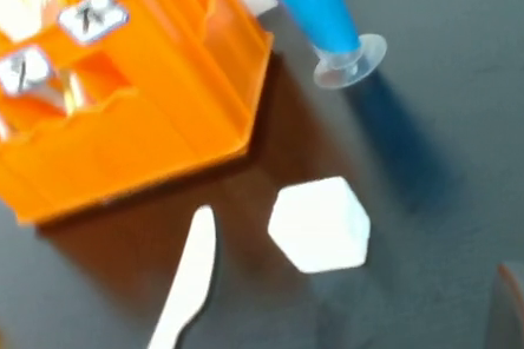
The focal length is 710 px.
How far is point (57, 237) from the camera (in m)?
0.512
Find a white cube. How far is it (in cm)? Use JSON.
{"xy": [320, 225], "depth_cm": 31.9}
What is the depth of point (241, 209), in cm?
41.5
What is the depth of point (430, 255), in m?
0.312
